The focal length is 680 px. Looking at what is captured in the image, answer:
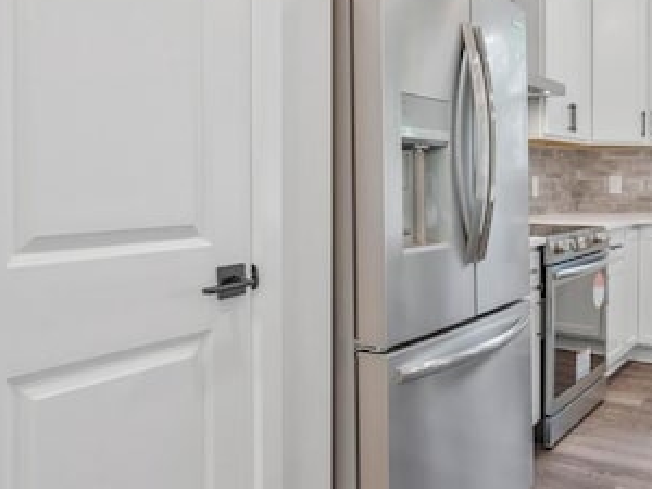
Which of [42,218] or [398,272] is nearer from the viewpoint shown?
[42,218]

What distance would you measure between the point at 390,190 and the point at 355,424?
63 cm

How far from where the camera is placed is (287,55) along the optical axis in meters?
1.70

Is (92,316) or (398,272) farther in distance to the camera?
(398,272)

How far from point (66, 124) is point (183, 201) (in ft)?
0.91

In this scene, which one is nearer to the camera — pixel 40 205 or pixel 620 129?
pixel 40 205

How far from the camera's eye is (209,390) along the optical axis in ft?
5.14

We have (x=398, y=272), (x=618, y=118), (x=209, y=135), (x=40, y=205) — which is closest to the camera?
(x=40, y=205)

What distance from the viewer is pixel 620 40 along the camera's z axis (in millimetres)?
4047

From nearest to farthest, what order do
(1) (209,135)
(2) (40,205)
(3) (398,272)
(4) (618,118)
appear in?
(2) (40,205), (1) (209,135), (3) (398,272), (4) (618,118)

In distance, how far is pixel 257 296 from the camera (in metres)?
1.64

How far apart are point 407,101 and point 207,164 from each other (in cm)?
61

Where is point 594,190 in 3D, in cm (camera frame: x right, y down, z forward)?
(193, -39, 464)

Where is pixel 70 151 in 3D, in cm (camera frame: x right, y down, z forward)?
(-44, -17, 130)

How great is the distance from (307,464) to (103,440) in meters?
0.60

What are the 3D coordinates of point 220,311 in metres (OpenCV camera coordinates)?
(-0.22, 0.14, 1.58)

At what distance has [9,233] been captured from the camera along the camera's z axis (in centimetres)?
123

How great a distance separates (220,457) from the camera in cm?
159

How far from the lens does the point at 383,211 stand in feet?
5.85

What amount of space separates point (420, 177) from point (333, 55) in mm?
436

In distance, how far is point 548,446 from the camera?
9.48 ft

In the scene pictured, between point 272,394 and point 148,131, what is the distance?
2.20ft

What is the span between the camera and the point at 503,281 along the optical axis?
2.27m
